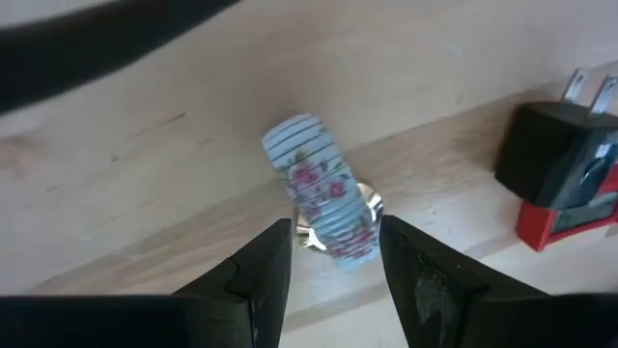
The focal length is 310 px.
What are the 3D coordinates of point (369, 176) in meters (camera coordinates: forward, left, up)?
(0.146, -0.027, 0.000)

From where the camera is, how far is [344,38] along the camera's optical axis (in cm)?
11.1

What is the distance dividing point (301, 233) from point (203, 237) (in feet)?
0.15

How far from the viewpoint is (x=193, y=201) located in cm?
12.9

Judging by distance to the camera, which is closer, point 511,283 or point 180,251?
point 511,283

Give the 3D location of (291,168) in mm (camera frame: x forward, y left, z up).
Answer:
(112, 7, 3)

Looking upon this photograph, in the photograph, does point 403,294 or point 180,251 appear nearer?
point 403,294

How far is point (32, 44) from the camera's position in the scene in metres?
0.09

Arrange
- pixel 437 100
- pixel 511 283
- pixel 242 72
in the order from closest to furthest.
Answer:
pixel 511 283
pixel 242 72
pixel 437 100

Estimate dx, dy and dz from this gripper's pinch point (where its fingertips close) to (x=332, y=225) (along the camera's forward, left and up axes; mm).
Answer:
(11, 2, 0)

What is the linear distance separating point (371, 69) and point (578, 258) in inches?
9.52

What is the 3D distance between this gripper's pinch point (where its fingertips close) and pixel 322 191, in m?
0.02

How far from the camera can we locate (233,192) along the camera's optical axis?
0.13m

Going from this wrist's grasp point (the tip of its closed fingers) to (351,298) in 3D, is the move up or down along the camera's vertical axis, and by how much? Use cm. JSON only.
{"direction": "down", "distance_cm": 5.5}

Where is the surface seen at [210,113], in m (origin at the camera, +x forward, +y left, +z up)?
(0.113, 0.036, 0.023)

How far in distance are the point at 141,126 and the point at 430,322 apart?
0.11m

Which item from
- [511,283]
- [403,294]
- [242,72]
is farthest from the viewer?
[242,72]

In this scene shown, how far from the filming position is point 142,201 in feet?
0.41

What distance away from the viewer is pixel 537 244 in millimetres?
179

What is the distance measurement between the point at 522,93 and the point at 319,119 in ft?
0.32

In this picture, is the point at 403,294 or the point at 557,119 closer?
the point at 403,294

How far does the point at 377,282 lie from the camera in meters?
0.19

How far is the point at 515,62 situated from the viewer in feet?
0.44

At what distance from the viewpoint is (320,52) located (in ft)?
0.36

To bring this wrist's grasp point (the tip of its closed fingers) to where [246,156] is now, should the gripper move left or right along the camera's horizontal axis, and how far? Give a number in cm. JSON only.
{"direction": "left", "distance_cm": 3.6}

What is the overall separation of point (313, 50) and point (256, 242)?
69 mm
